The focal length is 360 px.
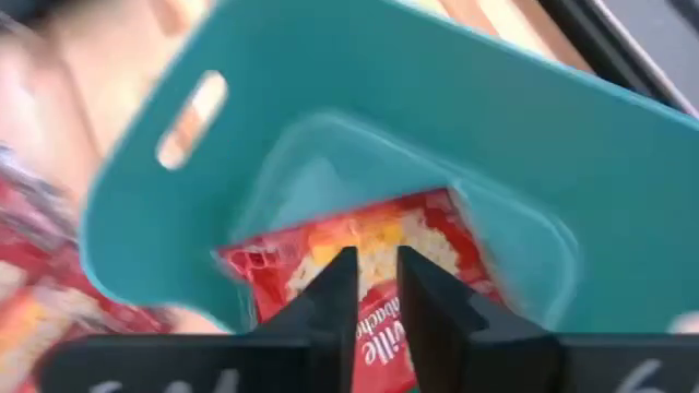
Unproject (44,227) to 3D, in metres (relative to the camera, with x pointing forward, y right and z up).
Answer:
(0.277, -0.241, -0.023)

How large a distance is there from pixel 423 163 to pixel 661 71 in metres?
0.186

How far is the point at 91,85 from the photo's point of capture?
1.088 ft

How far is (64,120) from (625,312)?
462 millimetres

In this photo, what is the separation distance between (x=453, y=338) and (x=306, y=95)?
0.223 metres

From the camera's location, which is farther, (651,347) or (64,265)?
(64,265)

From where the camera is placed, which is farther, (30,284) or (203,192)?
(30,284)

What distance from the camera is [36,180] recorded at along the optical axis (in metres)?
0.308

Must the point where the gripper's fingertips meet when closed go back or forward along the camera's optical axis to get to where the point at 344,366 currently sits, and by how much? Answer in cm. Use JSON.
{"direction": "back", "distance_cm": 4.5}

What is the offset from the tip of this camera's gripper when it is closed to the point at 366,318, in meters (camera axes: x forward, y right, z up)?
(0.086, 0.000, -0.048)

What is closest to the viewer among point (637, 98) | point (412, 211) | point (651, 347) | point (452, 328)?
point (651, 347)

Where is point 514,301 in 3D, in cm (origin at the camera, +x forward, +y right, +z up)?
(23.8, 11.3, -7.0)

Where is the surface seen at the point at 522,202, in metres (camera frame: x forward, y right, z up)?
(0.248, 0.123, -0.003)

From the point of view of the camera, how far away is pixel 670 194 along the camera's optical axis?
0.171 m

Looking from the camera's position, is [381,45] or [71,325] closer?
[381,45]

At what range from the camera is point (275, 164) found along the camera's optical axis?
0.905 ft

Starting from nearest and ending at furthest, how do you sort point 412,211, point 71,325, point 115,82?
point 412,211
point 71,325
point 115,82

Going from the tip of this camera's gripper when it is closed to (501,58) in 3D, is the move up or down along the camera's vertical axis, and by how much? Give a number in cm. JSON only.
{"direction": "up", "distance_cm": 8.3}

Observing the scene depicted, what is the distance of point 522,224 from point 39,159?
0.417 metres

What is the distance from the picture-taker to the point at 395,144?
271 millimetres

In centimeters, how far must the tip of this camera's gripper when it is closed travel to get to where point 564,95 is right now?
12.3

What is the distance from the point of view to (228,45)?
19.1 centimetres

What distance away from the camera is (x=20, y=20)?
13.47 inches

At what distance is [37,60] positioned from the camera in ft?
1.136

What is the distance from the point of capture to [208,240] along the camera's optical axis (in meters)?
0.229

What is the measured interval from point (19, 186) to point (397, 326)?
327 millimetres
